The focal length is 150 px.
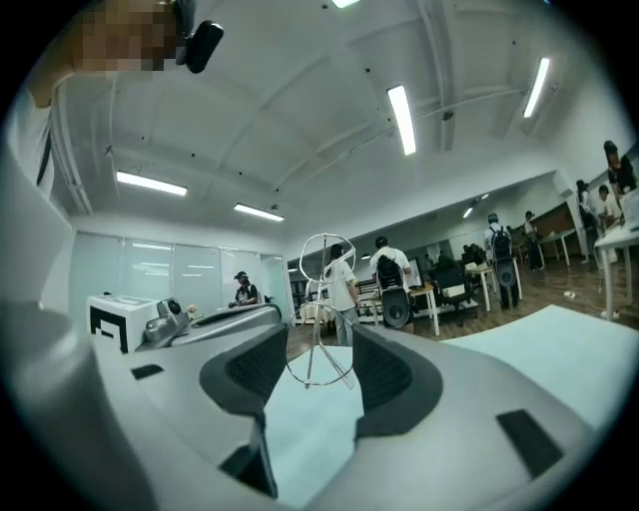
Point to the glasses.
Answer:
[321,300]

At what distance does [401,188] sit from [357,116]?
5.735ft

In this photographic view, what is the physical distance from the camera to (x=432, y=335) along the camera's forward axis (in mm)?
1576

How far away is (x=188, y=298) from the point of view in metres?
2.371

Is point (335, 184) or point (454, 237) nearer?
point (335, 184)

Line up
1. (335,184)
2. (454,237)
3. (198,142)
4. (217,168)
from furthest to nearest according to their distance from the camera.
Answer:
(454,237)
(335,184)
(217,168)
(198,142)

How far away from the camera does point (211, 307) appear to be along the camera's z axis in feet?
8.806

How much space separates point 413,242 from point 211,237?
6635mm

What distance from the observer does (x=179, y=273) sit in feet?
7.851

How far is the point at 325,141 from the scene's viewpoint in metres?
2.504

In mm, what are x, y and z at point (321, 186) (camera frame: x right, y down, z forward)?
(80, -1771, 3769)

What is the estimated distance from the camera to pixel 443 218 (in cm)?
474.7

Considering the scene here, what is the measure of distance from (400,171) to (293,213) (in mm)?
3199

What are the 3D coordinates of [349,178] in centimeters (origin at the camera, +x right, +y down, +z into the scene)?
(79.8, -194.3, 361.6)

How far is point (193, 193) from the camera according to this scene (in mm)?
2640

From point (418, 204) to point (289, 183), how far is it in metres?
2.999

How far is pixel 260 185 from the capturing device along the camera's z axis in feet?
10.893

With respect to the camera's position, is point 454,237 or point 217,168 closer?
point 217,168
